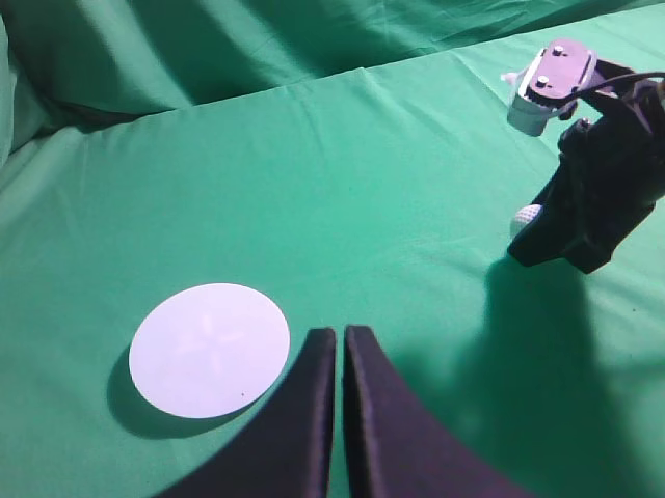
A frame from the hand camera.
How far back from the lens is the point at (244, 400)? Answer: About 355 mm
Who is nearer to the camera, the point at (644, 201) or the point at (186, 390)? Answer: The point at (644, 201)
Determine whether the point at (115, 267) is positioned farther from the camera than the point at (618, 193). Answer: Yes
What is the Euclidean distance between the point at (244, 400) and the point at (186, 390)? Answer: About 43 mm
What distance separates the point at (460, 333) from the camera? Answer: About 380 mm
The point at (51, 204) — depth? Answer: About 561 mm
